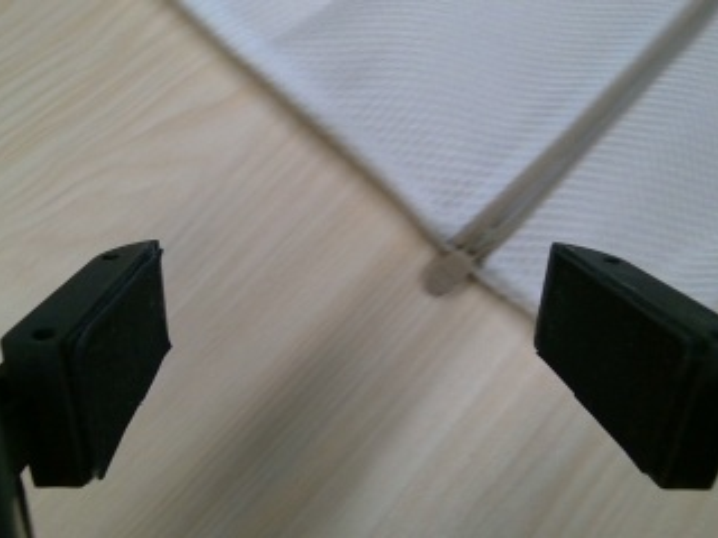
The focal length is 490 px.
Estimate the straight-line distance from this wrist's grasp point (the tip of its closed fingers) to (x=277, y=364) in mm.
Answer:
65

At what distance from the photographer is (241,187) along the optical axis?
178 mm

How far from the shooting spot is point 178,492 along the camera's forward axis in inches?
5.77

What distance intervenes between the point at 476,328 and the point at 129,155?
14.2 centimetres

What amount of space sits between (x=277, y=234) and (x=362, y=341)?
1.94 inches

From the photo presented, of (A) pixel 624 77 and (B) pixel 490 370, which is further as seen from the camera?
(A) pixel 624 77

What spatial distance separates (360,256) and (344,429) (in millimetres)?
60

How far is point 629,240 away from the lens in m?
0.196

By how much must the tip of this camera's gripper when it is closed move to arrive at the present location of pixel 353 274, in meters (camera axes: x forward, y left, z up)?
(0.064, 0.003, 0.000)

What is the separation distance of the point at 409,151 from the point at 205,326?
0.335 feet

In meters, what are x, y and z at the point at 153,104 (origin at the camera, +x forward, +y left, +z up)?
(0.182, 0.079, 0.064)

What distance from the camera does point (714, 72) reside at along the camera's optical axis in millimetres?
228

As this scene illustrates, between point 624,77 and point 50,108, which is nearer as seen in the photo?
point 50,108

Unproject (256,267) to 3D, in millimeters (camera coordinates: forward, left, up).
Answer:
(171, 36, 0)

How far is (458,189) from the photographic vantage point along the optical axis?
192 mm

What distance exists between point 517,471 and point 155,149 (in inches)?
6.75

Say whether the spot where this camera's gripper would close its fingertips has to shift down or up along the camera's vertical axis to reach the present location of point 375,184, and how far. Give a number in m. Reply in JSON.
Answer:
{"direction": "up", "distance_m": 0.034}

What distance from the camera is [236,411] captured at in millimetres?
156

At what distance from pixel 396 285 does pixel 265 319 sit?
0.157 feet

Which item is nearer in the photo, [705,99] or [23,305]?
[23,305]

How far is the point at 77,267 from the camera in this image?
0.162 metres

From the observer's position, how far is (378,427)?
0.162 meters

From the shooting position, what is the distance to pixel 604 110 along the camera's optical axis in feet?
0.698

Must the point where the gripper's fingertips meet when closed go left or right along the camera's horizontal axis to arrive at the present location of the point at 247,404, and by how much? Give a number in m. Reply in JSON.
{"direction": "left", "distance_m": 0.037}

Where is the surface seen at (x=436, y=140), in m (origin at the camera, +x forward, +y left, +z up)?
(0.197, -0.030, 0.051)

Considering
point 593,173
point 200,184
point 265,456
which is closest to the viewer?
point 265,456

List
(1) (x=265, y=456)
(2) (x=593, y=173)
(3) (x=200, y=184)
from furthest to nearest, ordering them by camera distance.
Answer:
(2) (x=593, y=173)
(3) (x=200, y=184)
(1) (x=265, y=456)
